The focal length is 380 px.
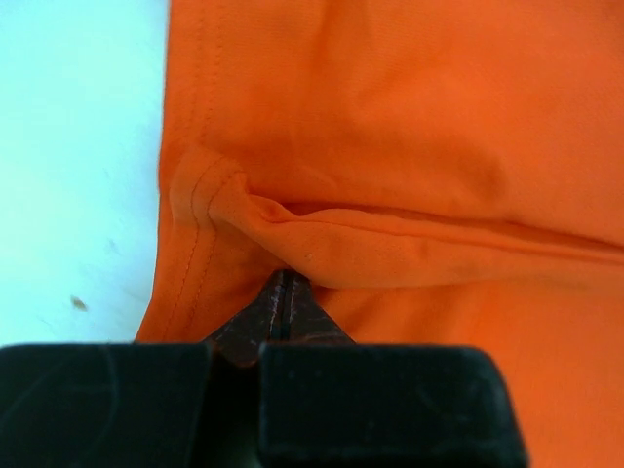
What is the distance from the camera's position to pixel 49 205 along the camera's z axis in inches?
6.07

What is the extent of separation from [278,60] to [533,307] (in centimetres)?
13.8

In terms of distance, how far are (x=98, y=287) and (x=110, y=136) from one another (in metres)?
0.061

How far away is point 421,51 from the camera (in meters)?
0.136

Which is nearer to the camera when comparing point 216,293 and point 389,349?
point 389,349

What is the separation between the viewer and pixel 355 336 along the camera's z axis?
147 millimetres

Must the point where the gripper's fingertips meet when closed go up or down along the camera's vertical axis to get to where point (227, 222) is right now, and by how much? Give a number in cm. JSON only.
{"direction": "up", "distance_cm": 2.2}

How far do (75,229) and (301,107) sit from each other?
103 mm

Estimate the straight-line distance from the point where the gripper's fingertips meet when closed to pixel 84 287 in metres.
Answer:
0.086

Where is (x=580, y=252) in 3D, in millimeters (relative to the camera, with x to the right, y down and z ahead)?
(104, 5, 142)

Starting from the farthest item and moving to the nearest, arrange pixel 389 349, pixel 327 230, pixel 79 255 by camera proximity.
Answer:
1. pixel 79 255
2. pixel 327 230
3. pixel 389 349

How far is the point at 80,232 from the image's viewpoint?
0.154 meters

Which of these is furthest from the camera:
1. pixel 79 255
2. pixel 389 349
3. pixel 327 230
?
pixel 79 255

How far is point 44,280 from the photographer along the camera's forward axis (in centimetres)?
15.7

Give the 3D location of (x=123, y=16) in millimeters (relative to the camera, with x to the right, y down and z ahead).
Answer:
(-69, -85, 144)

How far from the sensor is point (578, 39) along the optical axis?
0.441ft

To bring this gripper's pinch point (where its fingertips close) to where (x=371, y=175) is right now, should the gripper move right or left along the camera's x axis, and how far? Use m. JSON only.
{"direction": "right", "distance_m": 0.030}

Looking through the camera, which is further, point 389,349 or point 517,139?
point 517,139

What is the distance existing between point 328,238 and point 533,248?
78mm

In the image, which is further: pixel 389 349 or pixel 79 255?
pixel 79 255

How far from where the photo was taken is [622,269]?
14.2 cm

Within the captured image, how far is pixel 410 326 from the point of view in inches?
5.89

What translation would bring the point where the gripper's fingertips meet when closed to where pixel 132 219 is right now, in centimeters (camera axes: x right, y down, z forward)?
(-6.4, -2.4, 0.3)

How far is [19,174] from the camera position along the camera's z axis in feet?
0.504

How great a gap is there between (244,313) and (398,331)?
0.073 metres

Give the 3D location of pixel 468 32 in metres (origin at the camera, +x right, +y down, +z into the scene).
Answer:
(0.059, -0.073, 0.136)

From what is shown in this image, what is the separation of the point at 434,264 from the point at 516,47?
0.084 metres
